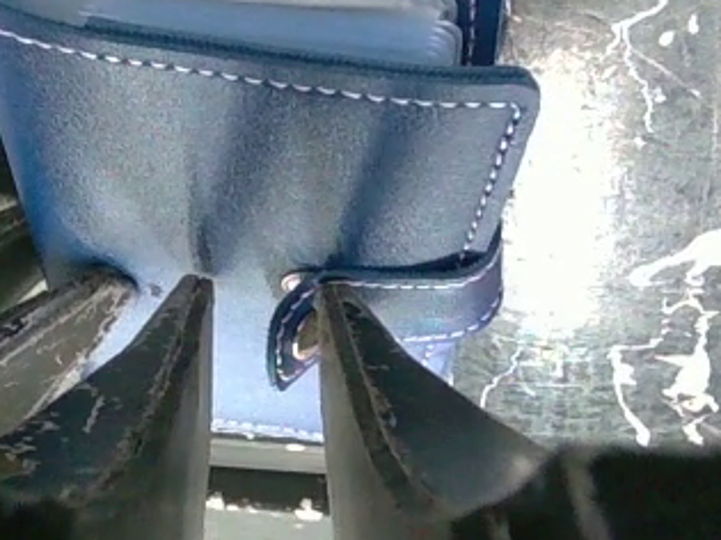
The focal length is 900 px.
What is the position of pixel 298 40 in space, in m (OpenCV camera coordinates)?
(-0.008, -0.029, 0.109)

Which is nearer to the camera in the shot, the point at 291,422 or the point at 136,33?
the point at 136,33

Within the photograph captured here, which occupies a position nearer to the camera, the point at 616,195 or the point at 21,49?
the point at 21,49

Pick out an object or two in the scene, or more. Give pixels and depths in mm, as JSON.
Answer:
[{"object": "snap strap", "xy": [397, 300], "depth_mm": 143}, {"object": "wrinkled cover", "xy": [264, 305], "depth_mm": 150}]

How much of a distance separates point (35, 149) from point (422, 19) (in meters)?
0.058

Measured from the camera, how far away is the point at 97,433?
8.6cm

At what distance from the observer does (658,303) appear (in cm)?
16.8

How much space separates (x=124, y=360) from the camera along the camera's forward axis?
4.20 inches

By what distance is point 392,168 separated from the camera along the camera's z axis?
0.118 meters

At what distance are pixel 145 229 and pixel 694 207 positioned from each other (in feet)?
0.284

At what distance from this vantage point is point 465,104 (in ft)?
0.358

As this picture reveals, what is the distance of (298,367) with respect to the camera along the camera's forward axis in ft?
0.513

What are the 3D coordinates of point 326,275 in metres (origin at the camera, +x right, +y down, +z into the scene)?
(-0.006, 0.001, 0.139)

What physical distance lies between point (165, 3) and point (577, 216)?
0.251 ft

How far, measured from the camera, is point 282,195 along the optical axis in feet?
0.411

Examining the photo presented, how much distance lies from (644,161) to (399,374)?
0.059 m

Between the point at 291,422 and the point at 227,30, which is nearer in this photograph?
the point at 227,30

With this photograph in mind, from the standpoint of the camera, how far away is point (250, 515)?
0.267 metres
